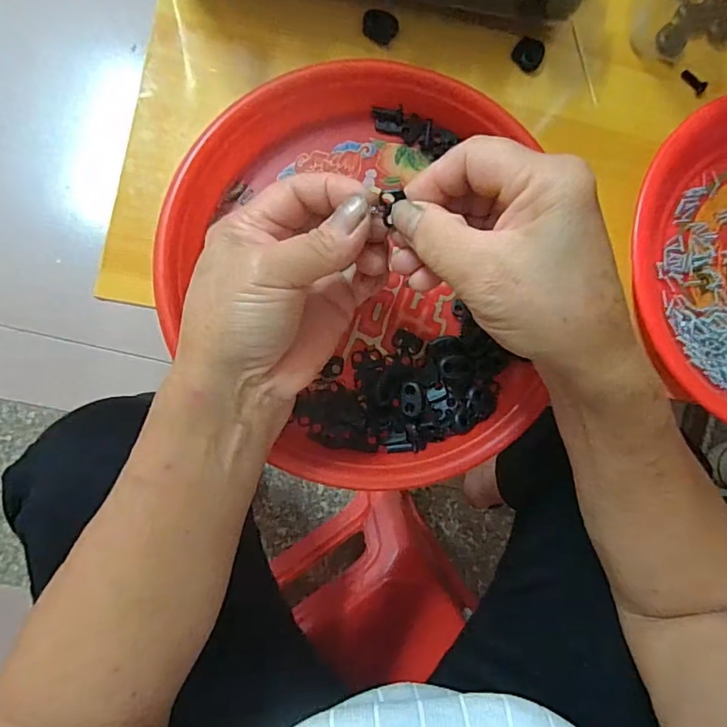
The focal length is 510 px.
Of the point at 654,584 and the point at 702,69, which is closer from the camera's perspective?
the point at 654,584

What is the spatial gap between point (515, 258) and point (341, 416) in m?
0.156

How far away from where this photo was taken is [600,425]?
0.721ft

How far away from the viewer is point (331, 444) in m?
0.301

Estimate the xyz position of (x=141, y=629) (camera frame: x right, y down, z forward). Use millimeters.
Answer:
(-101, 123, 250)

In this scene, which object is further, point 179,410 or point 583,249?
point 179,410

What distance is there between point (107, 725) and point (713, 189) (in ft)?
1.517

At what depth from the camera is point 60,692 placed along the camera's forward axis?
24.4 cm

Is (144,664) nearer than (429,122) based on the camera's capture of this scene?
Yes

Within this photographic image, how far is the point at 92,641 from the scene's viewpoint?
0.803 feet

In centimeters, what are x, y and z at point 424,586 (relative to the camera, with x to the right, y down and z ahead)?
(6.5, 22.6, 52.0)

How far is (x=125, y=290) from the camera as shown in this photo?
1.030 ft

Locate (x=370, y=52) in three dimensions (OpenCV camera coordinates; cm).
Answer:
(0.6, -19.8, 32.4)

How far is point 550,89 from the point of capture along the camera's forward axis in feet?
1.067

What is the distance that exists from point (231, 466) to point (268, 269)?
0.306ft

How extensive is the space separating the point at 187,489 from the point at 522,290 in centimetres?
16.9

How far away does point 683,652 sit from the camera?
0.255 m

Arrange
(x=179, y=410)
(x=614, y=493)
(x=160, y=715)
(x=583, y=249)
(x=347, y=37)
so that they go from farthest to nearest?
(x=347, y=37), (x=160, y=715), (x=614, y=493), (x=179, y=410), (x=583, y=249)

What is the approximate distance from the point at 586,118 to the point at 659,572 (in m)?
0.278

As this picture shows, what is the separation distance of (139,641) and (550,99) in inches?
15.09

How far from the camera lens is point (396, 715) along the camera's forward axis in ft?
0.862

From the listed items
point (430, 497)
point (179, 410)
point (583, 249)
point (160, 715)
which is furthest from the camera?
point (430, 497)

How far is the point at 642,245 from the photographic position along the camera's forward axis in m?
0.306
